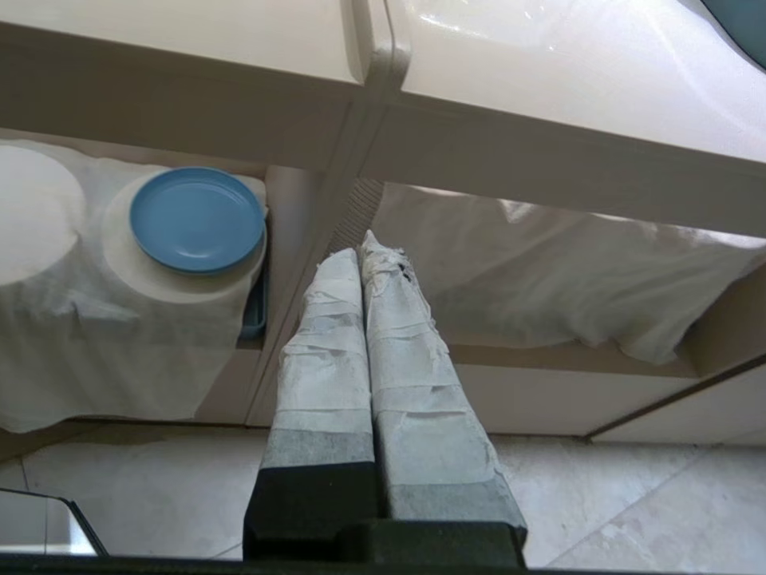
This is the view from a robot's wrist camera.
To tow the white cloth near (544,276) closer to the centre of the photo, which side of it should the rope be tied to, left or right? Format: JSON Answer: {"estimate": "left"}
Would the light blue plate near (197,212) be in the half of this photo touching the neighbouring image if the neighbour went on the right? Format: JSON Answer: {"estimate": "no"}
